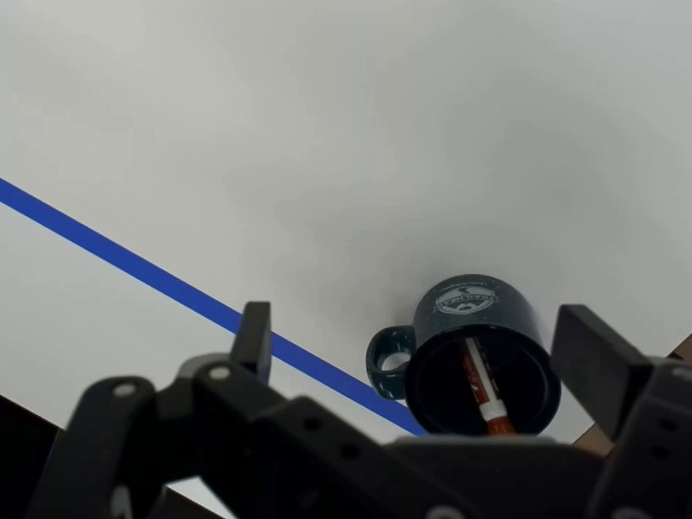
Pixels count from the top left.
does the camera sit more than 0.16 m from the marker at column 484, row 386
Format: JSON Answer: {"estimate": true}
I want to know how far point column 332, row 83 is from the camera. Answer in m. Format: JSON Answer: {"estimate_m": 0.385}
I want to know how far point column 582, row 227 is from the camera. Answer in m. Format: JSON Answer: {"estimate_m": 0.402}
